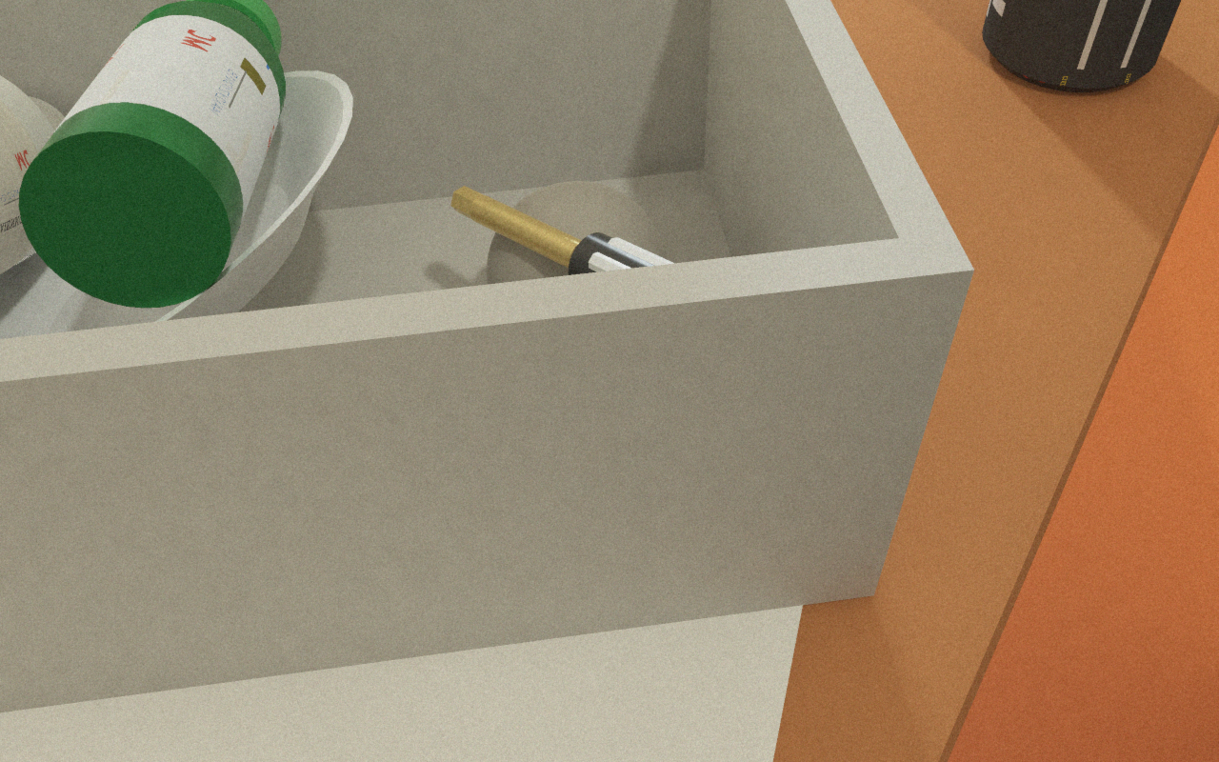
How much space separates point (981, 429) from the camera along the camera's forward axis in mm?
327

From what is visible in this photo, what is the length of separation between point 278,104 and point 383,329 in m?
0.12

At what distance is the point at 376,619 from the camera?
263mm

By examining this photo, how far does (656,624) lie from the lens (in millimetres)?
284

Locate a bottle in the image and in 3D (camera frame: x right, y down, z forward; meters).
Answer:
(160, 155), at (-0.093, -0.047, 0.218)

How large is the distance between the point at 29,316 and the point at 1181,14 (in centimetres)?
48.8

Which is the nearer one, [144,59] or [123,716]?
[144,59]

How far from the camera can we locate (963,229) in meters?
0.39

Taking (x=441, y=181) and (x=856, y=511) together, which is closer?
(x=856, y=511)

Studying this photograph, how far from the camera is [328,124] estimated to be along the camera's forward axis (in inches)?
11.61

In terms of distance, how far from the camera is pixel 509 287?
0.20 m

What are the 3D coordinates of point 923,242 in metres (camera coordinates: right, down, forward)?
(0.061, -0.027, 0.203)

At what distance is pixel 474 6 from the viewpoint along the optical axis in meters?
0.35

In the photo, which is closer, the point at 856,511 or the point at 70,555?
the point at 70,555

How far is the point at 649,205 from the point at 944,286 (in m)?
0.21

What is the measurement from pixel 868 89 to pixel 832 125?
1.1cm

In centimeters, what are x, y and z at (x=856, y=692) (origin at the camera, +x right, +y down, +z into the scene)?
(6.4, 8.0, 27.1)

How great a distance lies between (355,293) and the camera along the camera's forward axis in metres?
0.37
